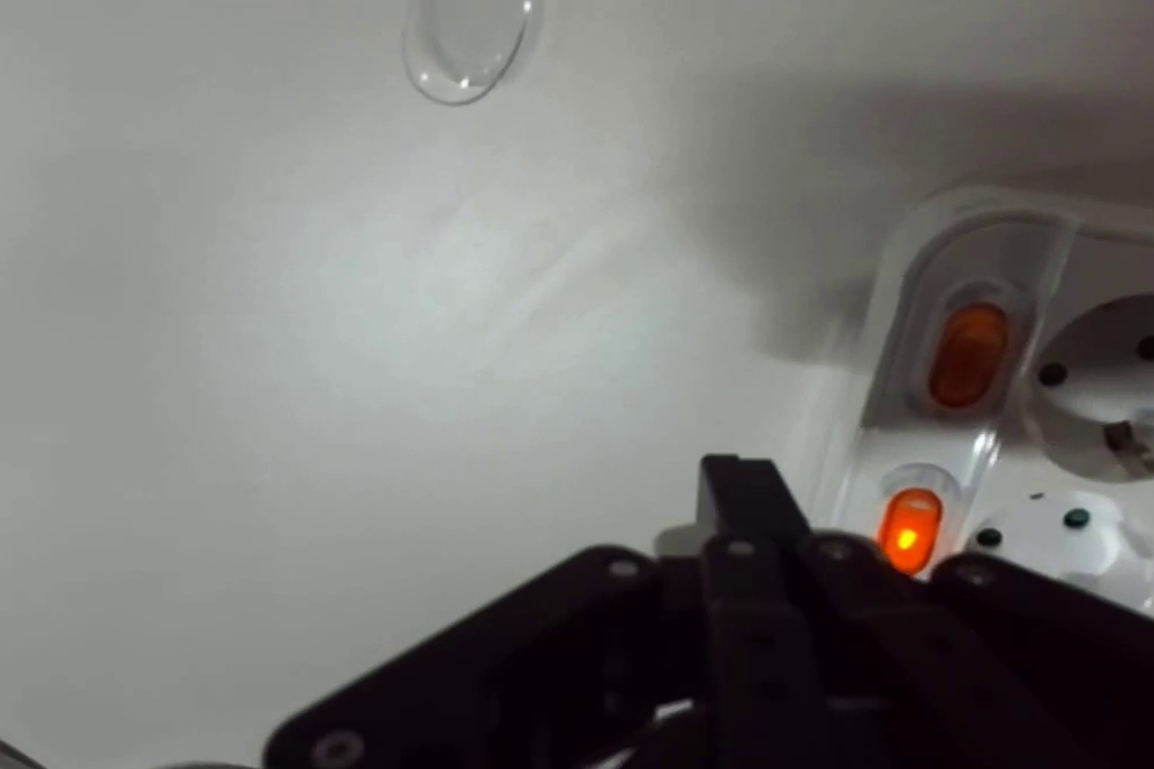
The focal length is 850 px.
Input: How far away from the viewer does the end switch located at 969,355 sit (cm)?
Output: Around 18.2 cm.
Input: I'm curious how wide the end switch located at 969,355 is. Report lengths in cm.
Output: 1.4 cm, roughly.
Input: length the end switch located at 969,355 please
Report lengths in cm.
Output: That's around 2.4 cm.
